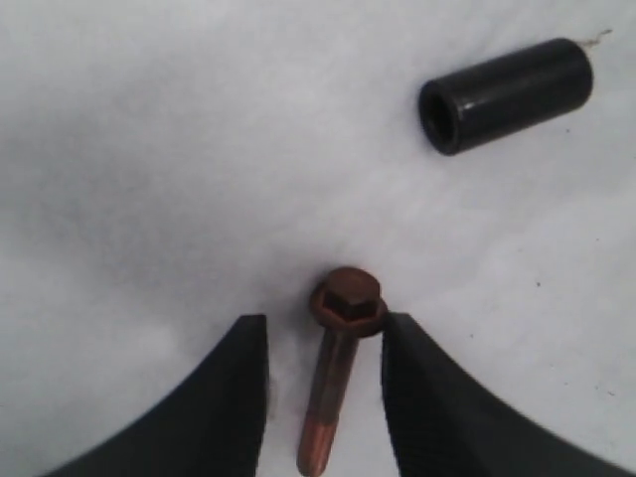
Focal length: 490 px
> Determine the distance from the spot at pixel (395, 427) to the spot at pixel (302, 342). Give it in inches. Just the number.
1.5
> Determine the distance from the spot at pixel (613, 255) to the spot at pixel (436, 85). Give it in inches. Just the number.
3.9
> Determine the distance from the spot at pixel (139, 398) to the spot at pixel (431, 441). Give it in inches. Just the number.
3.2
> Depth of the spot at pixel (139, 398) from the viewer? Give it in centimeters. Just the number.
12.5
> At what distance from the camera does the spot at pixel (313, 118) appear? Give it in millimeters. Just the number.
106
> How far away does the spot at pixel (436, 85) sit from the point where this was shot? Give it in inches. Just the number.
4.1
